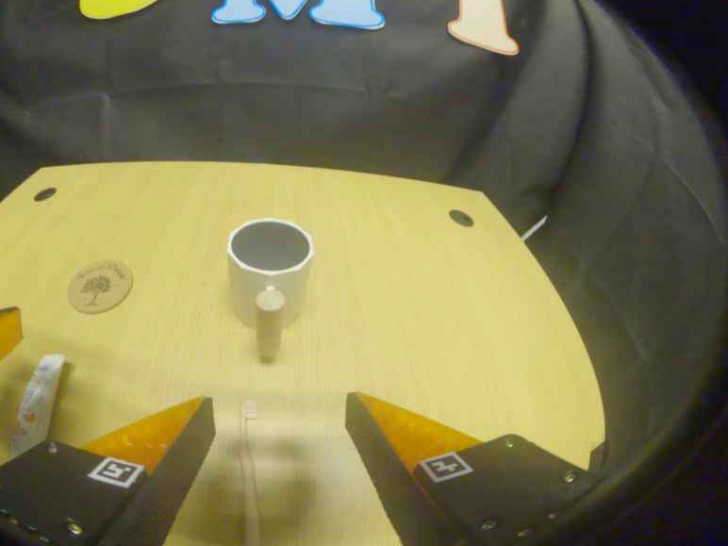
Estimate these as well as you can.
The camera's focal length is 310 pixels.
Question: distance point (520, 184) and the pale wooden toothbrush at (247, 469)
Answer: ~34.1 inches

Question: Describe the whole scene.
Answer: A white mug stands on a light wooden table, its handle facing the camera, with a round coaster bearing a tree design to its left. A slim pale item with a white tip lies in front of the mug, and a white printed item that looks like a tube is at the left. Black and orange gripper fingers reach in from the bottom, and a dark cloth with colourful letters hangs behind the table.

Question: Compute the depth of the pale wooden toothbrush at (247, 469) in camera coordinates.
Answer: ~7.7 inches

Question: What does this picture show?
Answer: It shows a robot gripper's view of a wooden table with a white mug, a round coaster and a few small items on it, in front of a dark cloth.

